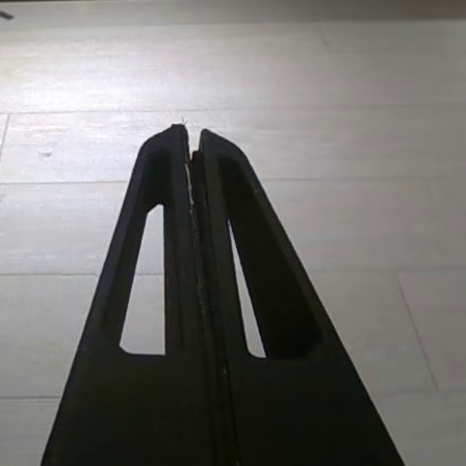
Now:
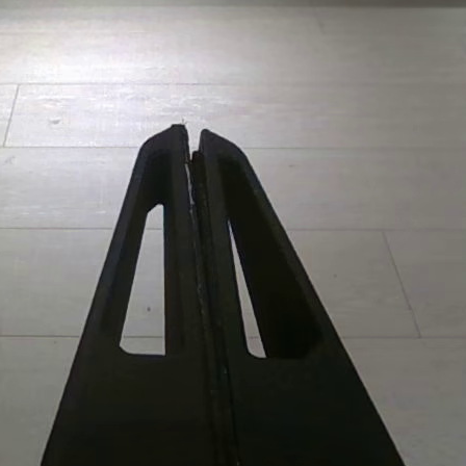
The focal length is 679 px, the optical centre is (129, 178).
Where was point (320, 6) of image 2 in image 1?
[324, 21]
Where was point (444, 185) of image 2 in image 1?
[459, 218]
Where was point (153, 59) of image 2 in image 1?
[149, 84]
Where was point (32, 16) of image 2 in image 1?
[24, 38]
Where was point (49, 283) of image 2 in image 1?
[41, 336]
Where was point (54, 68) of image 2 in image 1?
[46, 95]
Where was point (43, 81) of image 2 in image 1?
[34, 110]
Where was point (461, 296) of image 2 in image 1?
out of view
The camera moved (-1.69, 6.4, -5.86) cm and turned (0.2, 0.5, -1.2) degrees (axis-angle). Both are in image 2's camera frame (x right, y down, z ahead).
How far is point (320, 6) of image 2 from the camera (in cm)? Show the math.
Match in image 1: (324, 21)
Lens distortion: small
Without the rotation = (324, 21) rotated by (-0.2, -0.5, 1.2) degrees = (321, 28)
Parallax in y = 28 - 6 = 22 px
Pixels from centre = 28 - 178 = -150 px
Depth = (focal length * move down - pixels from centre * move ahead) / parallax = (679 * 6.4 - (-150) * (-5.86)) / 22 = (4345.6 - 879) / 22 = 3466.6 / 22 = 157.6 cm
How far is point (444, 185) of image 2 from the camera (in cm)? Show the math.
Match in image 1: (459, 218)
Lens distortion: small
Without the rotation = (459, 218) rotated by (-0.2, -0.5, 1.2) degrees = (451, 227)
Parallax in y = 227 - 185 = 42 px
Pixels from centre = 227 - 178 = 49 px
Depth = (focal length * move down - pixels from centre * move ahead) / parallax = (679 * 6.4 - 49 * (-5.86)) / 42 = (4345.6 - (-287.14)) / 42 = 4632.74 / 42 = 110.3 cm
